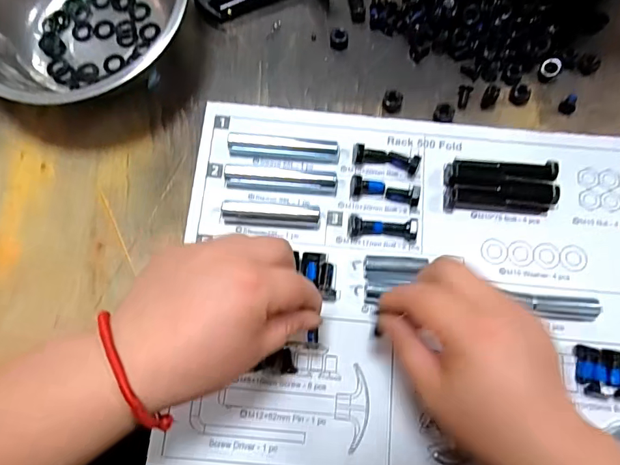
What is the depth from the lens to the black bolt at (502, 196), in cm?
35.1
